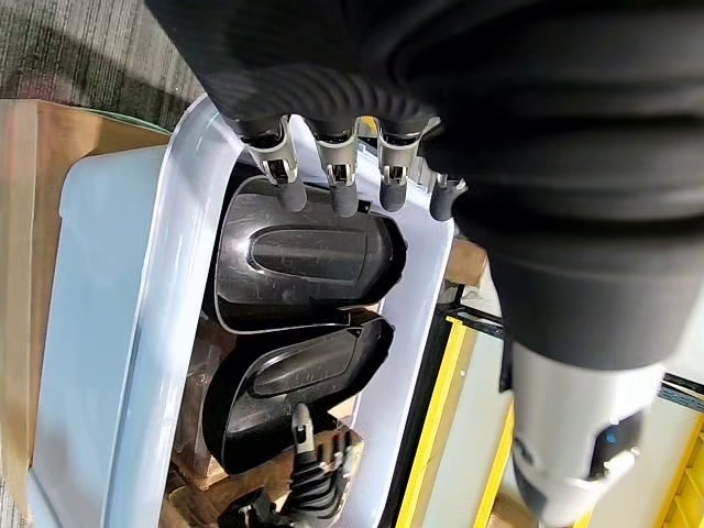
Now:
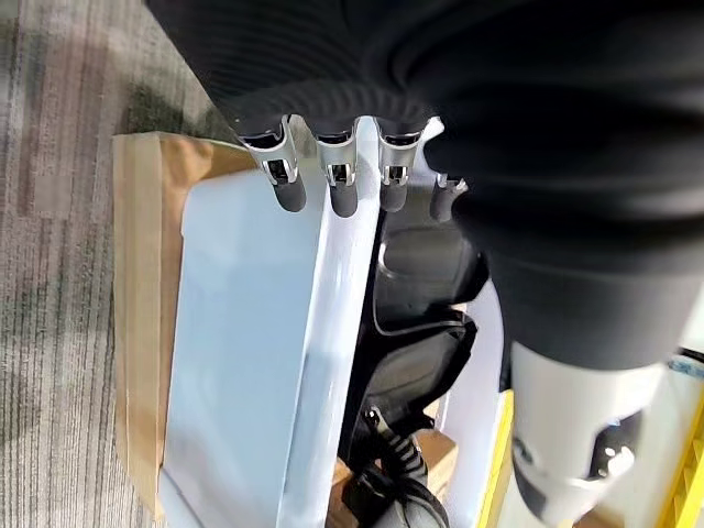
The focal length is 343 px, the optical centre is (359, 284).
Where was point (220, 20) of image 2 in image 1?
on the gripper
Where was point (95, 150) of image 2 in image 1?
out of view
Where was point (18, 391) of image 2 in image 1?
out of view
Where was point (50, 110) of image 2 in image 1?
out of view
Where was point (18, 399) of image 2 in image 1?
out of view
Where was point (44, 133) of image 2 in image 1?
out of view
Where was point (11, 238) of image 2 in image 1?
out of view
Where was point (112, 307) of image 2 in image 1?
out of view
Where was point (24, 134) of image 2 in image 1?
out of view
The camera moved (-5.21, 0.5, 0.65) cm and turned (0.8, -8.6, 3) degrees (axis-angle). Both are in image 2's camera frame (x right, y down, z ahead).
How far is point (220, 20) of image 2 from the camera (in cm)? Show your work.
Same point in image 1: it moves with the camera, so can't triangulate
Depth ≈ 6.0 cm
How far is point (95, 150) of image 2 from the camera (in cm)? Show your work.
Same point in image 1: out of view, so can't triangulate
Depth ≈ 48.3 cm
